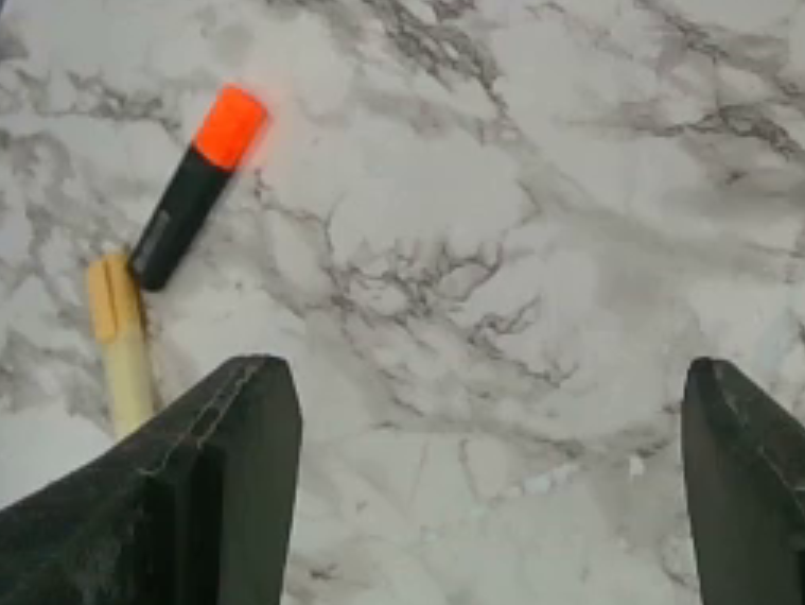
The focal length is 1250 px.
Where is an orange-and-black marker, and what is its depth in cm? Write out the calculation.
Position in the image: (237, 119)
Endpoints: (137, 282), (249, 96)
Size in the image = sqrt((249 - 137)^2 + (282 - 96)^2) = 217 px
Physical size: about 10.6 cm
Distance from the camera = focal length * physical size / size in the image = 1250 * 10.6 / 217 = 61.1 cm
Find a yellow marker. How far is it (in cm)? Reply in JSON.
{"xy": [116, 297], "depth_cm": 60.3}
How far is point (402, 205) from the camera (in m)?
0.534
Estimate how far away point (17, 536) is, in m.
0.091
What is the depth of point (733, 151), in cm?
45.6
